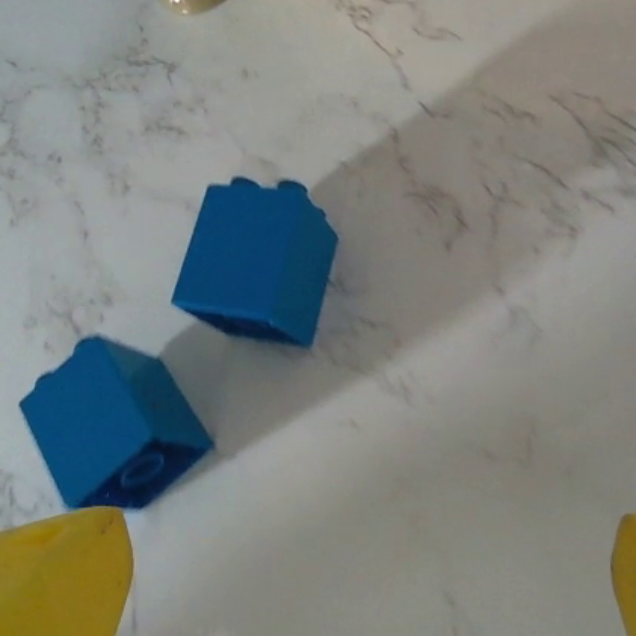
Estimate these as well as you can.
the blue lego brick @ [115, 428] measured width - 42 millimetres.
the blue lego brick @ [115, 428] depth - 159 millimetres.
